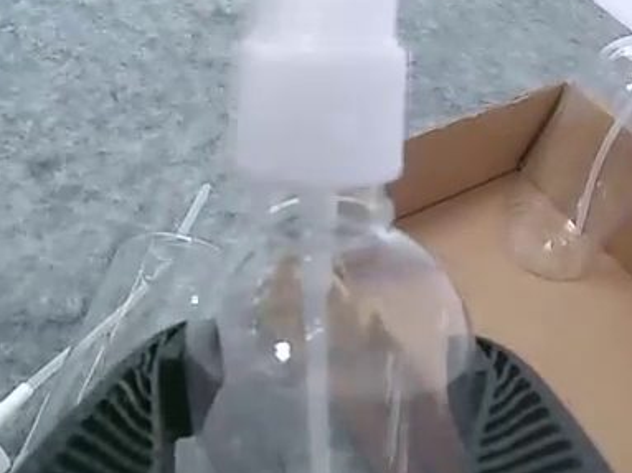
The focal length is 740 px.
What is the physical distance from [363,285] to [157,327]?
140mm

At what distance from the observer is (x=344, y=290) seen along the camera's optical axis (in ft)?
0.346

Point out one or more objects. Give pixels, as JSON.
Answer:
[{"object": "clear bottle", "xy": [330, 350]}]

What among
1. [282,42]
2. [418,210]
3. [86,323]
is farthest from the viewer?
[418,210]

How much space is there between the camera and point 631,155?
0.846ft

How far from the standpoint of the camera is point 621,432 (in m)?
0.249

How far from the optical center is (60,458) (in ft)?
0.307

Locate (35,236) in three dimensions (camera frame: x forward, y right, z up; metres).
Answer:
(0.244, -0.090, 0.000)

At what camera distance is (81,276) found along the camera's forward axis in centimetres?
23.8

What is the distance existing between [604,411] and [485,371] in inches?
6.31

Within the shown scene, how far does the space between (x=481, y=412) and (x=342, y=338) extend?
2.2 cm

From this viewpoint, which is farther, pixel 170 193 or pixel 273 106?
pixel 170 193

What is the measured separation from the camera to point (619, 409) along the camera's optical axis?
0.836ft

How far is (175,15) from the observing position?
33.2 cm

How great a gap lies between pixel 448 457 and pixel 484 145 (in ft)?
0.625

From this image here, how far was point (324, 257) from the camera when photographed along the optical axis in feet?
0.345

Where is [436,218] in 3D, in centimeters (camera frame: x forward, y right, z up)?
(28.8, 4.7, 0.7)

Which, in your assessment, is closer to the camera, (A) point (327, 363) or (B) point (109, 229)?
(A) point (327, 363)
